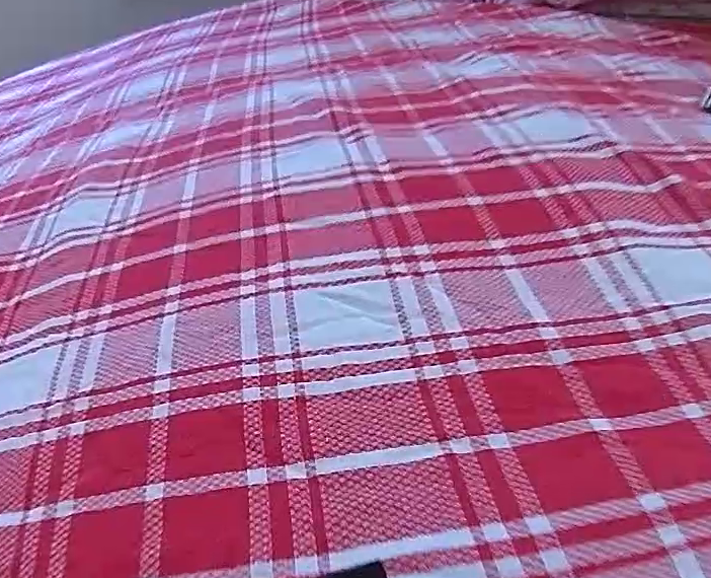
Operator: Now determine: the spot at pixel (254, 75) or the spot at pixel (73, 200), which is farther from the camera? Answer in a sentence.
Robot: The spot at pixel (254, 75) is further away.
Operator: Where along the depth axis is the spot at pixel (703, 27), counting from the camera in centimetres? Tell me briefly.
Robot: 70.4cm, roughly.
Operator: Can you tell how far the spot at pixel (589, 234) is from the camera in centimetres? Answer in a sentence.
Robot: I'd say 30.5cm.
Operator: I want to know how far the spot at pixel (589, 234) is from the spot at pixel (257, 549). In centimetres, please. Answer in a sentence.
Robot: I get 22.4cm.
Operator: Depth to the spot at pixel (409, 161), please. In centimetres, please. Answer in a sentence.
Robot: It's 39.2cm away.
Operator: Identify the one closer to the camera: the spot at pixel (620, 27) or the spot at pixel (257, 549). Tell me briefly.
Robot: Going with the spot at pixel (257, 549).
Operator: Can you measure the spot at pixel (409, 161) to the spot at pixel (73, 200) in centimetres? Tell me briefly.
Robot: Approximately 25.1cm.
